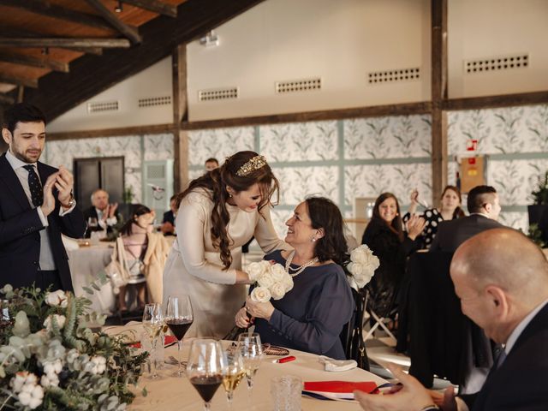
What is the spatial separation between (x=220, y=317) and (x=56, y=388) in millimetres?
1803

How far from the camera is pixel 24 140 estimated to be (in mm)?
2688

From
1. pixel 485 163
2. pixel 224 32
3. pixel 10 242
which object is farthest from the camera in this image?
pixel 224 32

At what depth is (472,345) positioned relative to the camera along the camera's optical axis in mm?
3861

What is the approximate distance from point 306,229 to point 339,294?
36 centimetres

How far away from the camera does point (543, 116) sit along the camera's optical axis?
28.7 feet

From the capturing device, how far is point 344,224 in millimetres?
2779

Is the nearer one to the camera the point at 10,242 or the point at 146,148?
the point at 10,242

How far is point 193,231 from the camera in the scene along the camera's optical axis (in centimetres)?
284

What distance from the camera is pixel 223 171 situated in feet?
9.24

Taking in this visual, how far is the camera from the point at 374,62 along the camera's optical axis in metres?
9.71

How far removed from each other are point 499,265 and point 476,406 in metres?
0.35

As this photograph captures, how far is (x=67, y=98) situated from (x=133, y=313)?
718cm

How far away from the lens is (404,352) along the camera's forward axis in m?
5.01

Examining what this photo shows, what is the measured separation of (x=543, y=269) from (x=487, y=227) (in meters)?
3.40

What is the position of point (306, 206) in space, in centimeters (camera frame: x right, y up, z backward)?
(15, -1, -272)

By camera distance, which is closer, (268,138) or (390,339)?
(390,339)

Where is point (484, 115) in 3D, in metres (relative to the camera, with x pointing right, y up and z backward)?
(3.27, 1.41, -9.12)

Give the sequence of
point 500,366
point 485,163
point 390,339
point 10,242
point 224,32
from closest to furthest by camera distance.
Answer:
point 500,366
point 10,242
point 390,339
point 485,163
point 224,32

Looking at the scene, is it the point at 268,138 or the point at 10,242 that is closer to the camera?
the point at 10,242

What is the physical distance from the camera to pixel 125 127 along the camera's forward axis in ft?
39.9

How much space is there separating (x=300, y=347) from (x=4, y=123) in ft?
5.48

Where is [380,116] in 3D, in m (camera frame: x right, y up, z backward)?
(1.73, 1.45, -9.48)
